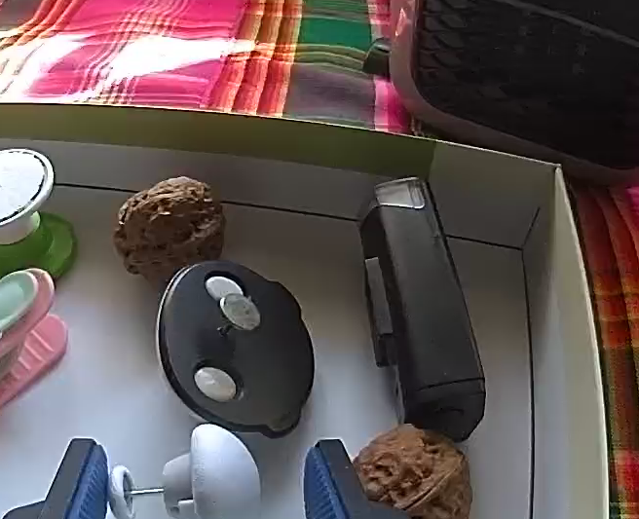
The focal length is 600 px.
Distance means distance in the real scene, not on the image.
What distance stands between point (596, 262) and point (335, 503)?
0.452 ft

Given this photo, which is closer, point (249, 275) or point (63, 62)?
point (249, 275)

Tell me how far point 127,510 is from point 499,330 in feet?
0.36

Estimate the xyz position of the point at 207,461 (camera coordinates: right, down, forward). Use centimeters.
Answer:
(-2.0, 3.8, 10.7)

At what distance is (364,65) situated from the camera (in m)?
0.26

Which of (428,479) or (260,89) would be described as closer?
(428,479)

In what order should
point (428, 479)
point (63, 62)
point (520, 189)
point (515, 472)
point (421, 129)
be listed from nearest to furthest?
point (428, 479), point (515, 472), point (520, 189), point (421, 129), point (63, 62)

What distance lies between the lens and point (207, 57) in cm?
26.1

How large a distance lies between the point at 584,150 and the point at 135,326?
16.0 cm

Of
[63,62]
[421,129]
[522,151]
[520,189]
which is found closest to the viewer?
[520,189]

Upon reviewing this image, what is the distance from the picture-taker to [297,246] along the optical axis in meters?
0.18

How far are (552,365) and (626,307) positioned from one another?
54 mm

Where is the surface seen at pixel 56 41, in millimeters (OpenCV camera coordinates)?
(-128, -114, 270)

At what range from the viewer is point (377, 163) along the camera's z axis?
0.17m

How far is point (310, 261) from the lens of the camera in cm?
17.5

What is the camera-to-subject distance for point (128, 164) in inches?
7.17

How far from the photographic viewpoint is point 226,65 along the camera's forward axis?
25.5cm

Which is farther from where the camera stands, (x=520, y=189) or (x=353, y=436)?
(x=520, y=189)

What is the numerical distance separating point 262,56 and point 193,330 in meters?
0.17

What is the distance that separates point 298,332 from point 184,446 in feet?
0.13

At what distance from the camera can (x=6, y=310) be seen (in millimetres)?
132

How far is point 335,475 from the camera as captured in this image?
0.336 feet

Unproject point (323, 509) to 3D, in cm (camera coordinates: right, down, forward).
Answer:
(0.2, 4.4, 10.0)
